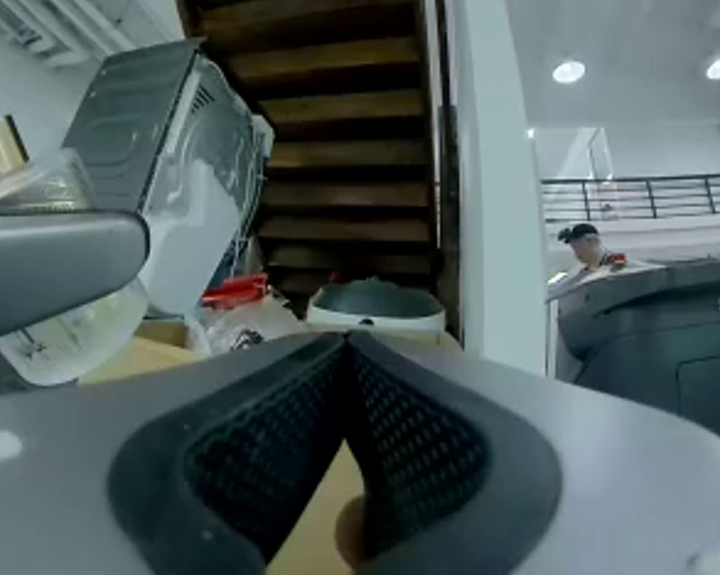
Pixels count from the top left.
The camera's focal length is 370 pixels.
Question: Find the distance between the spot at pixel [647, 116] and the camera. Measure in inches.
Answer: Roughly 204.3 inches.

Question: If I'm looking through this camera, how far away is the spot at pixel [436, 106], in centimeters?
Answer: Roughly 161.6 centimeters.

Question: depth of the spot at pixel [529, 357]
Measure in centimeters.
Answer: Roughly 56.4 centimeters.

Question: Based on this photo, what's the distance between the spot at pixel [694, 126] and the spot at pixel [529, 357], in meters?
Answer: Roughly 8.225 meters.

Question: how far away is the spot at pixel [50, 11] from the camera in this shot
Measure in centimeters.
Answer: Roughly 137.1 centimeters.

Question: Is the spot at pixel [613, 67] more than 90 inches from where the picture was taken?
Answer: Yes.

